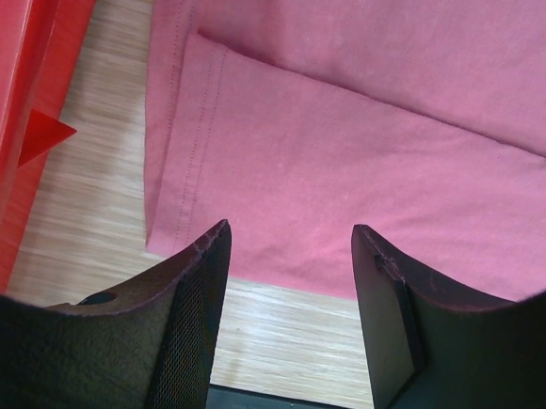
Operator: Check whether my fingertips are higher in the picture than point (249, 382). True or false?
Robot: True
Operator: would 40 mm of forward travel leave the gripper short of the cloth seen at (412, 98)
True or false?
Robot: True
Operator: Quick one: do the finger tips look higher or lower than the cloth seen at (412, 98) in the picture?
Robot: Lower
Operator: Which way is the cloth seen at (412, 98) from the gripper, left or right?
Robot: Right
